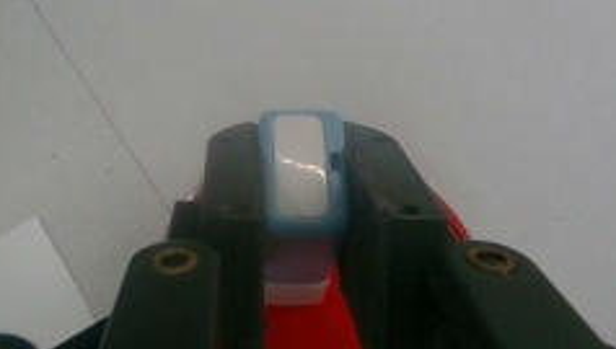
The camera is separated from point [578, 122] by 19 cm.
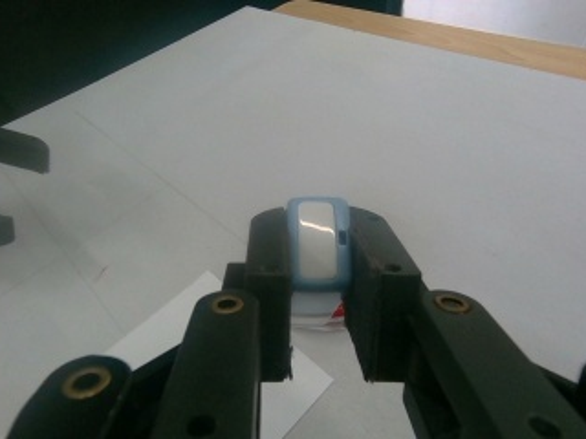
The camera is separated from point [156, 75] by 46 cm.
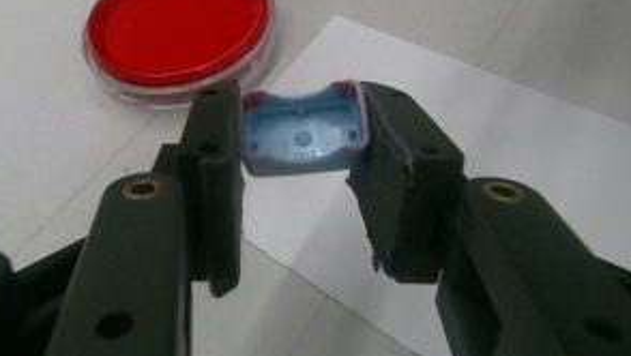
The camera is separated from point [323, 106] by 8 cm.
